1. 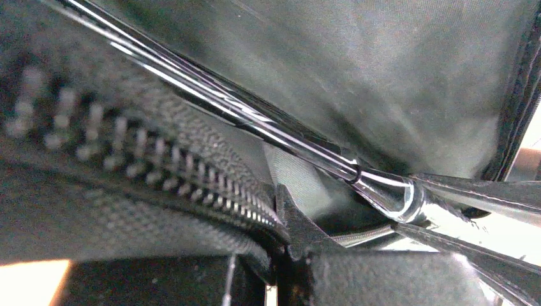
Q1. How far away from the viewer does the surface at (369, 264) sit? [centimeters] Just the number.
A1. 3.2

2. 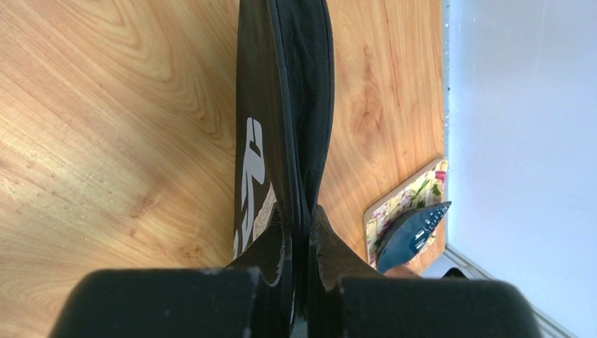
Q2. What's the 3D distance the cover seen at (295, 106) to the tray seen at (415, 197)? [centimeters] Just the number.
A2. 54.5

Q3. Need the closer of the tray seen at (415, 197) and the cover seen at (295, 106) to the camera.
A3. cover

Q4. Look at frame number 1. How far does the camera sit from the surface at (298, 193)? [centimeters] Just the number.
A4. 18.8

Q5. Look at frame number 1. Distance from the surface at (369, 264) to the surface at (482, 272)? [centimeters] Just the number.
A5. 11.8

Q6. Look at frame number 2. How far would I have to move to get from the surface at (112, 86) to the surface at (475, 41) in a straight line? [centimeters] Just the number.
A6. 43.4

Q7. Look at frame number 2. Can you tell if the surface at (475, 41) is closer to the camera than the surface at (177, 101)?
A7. no

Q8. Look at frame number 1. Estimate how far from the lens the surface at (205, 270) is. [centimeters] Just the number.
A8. 3.2

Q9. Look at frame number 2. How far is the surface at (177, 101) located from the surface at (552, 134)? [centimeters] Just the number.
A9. 47.7

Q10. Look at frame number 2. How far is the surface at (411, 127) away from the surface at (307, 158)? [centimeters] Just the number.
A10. 41.1

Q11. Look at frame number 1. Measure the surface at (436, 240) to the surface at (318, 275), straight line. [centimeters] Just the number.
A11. 12.7

